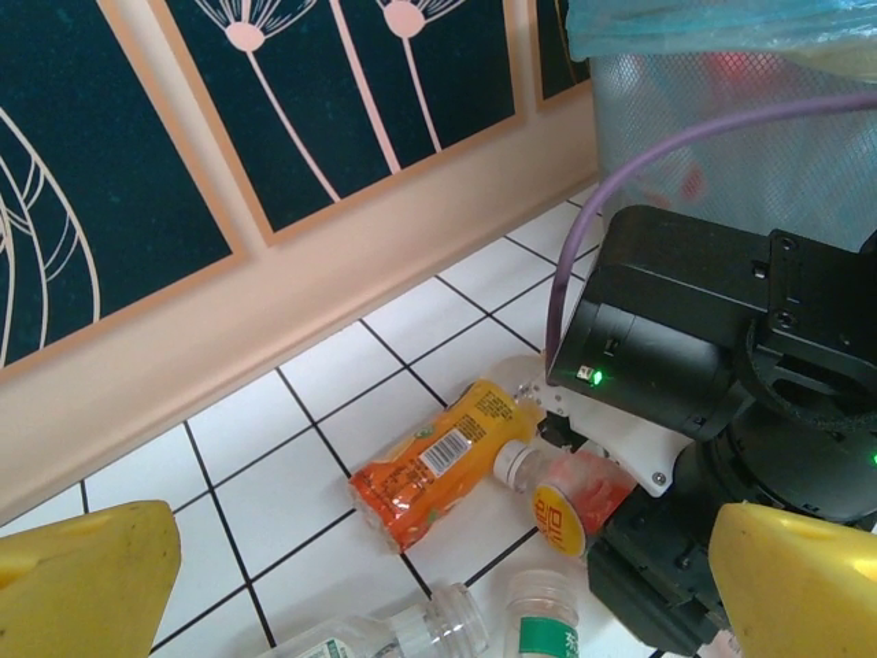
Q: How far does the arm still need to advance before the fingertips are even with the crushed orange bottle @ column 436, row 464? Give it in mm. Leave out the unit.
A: 215
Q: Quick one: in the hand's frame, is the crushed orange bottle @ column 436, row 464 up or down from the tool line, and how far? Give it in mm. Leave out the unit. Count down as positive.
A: 166
